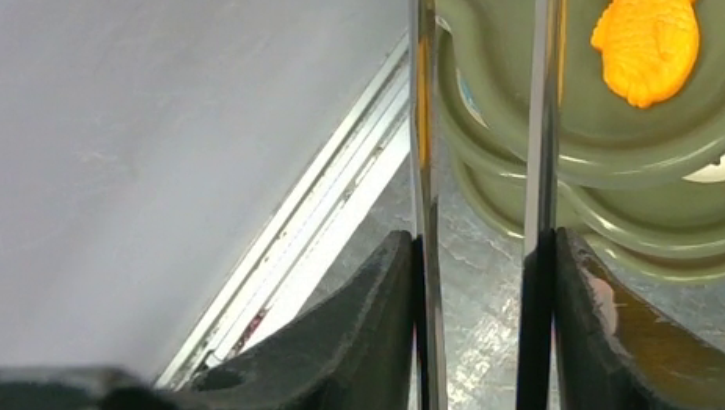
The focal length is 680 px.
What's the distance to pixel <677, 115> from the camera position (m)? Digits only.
0.217

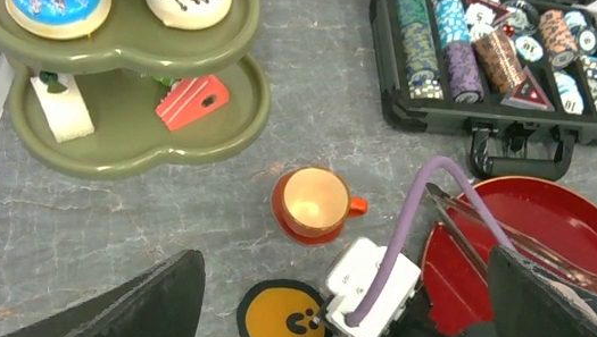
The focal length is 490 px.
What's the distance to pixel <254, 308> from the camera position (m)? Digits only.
0.456

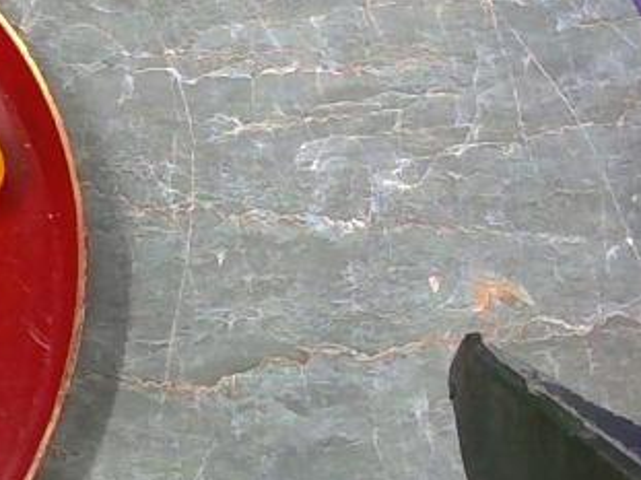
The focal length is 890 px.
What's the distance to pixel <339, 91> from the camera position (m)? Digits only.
0.329

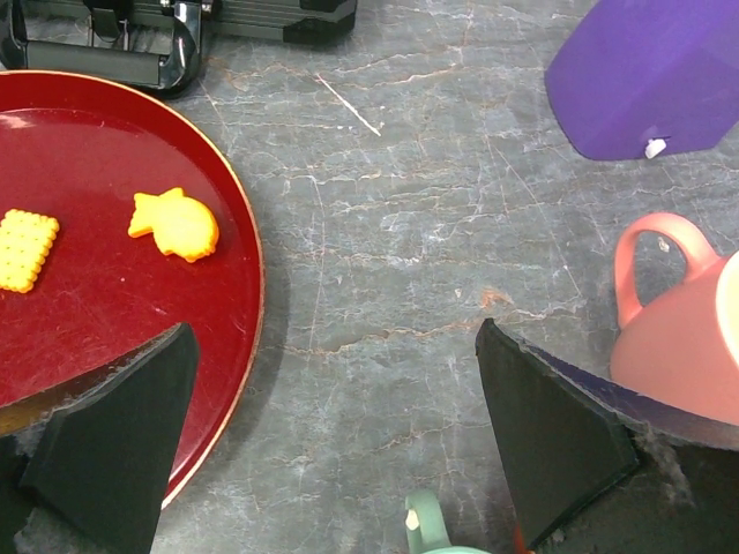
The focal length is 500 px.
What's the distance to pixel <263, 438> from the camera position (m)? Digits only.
0.265

